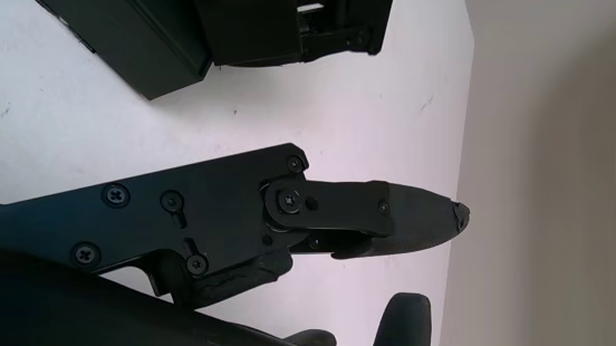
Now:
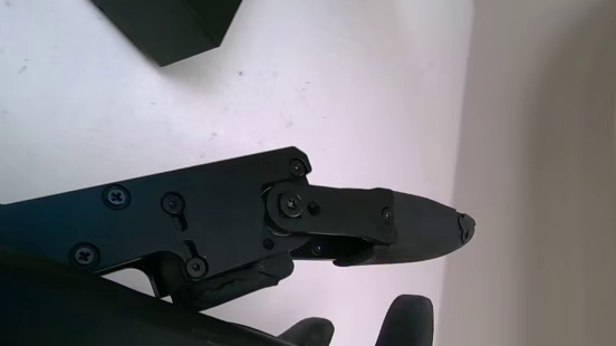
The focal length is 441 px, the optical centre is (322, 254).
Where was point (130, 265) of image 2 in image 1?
on the gripper
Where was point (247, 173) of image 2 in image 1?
on the gripper
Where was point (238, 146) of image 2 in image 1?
hidden
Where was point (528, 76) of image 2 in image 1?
[528, 98]
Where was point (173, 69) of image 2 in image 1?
[164, 105]
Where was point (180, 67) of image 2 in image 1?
[171, 103]
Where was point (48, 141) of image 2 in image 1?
[28, 177]
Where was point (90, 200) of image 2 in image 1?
on the gripper
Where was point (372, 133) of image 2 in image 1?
[369, 157]
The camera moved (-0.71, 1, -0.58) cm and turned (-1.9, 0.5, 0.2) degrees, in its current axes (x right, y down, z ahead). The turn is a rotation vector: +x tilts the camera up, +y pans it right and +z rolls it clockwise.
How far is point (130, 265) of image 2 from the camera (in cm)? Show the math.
Same point in image 1: it moves with the camera, so can't triangulate
Depth by eye: about 7.6 cm
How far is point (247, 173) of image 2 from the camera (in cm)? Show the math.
Same point in image 1: it moves with the camera, so can't triangulate
Depth by eye: about 8.6 cm
